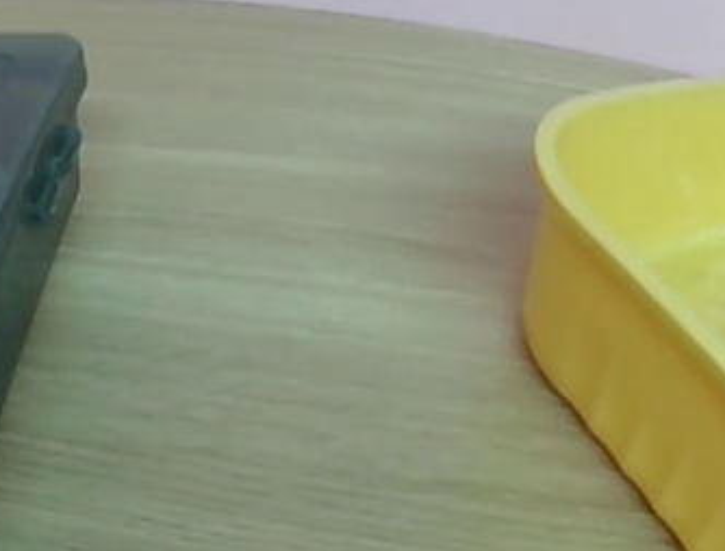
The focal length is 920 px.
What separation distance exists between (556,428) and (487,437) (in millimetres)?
22

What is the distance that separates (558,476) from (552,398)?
0.028 meters

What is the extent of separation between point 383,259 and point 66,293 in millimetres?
101

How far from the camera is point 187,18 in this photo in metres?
0.422

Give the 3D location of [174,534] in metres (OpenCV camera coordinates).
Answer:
(-0.044, 0.062, 0.210)

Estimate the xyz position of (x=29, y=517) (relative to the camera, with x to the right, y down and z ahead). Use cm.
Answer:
(-8.0, 5.8, 20.7)

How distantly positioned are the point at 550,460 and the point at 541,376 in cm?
3.2

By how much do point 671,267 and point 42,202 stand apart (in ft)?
0.687

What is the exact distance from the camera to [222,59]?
393mm

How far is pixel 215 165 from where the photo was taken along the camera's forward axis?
0.327 m

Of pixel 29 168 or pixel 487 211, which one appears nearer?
pixel 29 168

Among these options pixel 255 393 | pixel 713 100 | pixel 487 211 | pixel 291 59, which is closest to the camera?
pixel 255 393

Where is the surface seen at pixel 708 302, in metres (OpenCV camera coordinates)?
(0.120, 0.008, 0.299)

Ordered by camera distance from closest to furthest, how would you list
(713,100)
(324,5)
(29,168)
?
(29,168) → (713,100) → (324,5)

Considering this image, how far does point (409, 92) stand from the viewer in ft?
1.269

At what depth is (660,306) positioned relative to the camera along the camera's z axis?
19.6cm

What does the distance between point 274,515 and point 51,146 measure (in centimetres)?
11.6

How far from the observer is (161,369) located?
0.250 meters

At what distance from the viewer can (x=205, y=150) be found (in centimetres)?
33.6

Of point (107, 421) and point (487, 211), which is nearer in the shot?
point (107, 421)

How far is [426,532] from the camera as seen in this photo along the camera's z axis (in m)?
0.220

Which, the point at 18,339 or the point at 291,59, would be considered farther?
the point at 291,59

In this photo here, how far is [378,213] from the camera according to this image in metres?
0.317
